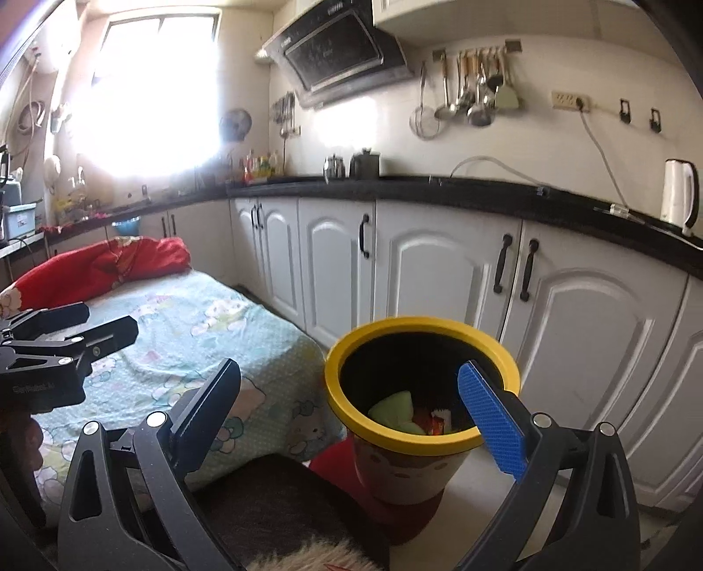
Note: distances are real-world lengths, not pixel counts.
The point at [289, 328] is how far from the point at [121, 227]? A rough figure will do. 1.39 m
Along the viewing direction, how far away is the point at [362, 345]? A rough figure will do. 0.42 m
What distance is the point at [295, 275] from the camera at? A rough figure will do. 1.13 m
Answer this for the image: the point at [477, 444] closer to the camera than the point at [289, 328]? yes
